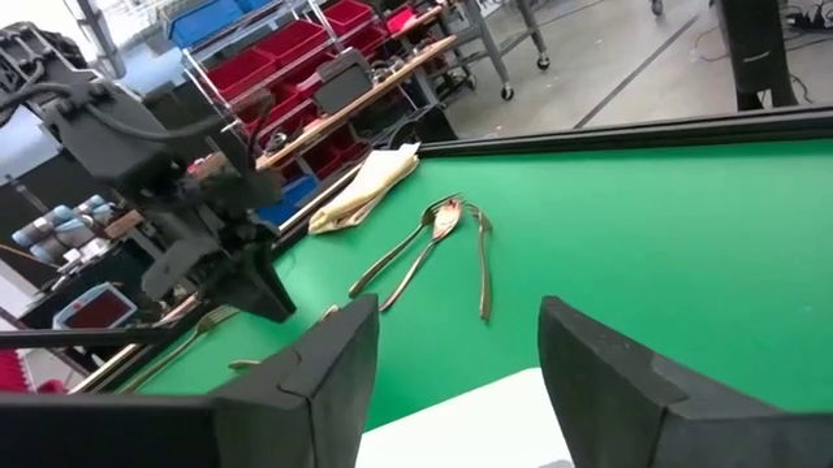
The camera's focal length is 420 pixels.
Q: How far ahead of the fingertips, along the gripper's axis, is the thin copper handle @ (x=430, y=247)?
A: 13.1 inches
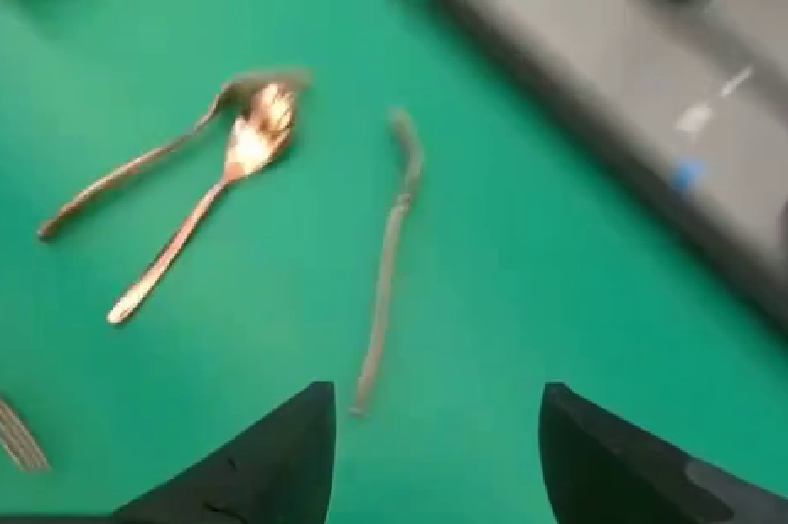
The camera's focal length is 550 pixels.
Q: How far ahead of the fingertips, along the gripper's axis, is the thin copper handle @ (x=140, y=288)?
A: 7.3 inches
